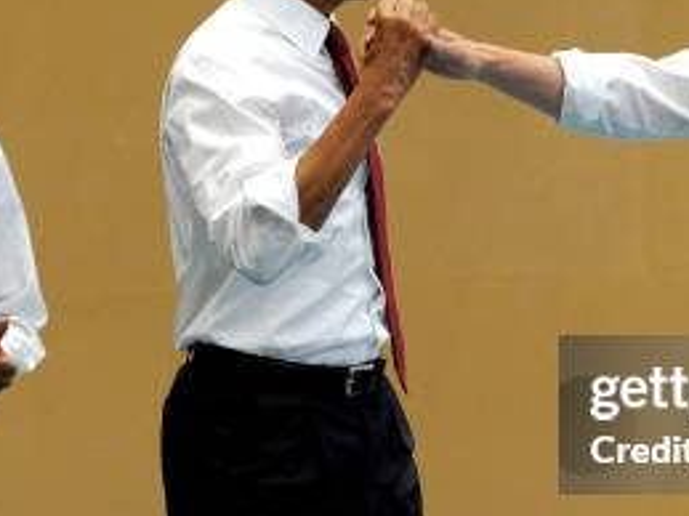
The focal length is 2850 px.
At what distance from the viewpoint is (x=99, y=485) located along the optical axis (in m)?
6.97

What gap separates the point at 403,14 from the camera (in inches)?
183

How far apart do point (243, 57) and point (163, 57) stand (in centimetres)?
220

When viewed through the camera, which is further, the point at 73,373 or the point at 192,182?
the point at 73,373

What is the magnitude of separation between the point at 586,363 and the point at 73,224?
1704mm

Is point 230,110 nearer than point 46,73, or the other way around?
point 230,110

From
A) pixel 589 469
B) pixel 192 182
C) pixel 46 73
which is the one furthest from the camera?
pixel 589 469

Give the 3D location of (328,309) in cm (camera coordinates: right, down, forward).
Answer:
(-3, 9, 486)

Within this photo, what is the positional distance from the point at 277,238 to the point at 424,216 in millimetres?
3065

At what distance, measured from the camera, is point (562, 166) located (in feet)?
25.8

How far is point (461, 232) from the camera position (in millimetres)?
7655

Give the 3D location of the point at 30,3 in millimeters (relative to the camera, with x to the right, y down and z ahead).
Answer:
(-743, -602, 6756)

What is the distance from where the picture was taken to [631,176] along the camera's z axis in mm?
8036

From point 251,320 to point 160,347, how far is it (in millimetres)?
2246

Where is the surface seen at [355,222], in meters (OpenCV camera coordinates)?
(0.02, -0.06, 4.91)

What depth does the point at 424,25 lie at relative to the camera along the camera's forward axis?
4.67 metres

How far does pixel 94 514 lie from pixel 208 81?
2.43 m

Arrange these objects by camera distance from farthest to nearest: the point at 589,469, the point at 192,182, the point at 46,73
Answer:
the point at 589,469 → the point at 46,73 → the point at 192,182

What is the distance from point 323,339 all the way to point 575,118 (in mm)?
592

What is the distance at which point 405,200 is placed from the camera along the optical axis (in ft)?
24.7

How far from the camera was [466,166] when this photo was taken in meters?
7.66

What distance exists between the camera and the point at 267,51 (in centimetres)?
486

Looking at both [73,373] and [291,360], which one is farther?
[73,373]
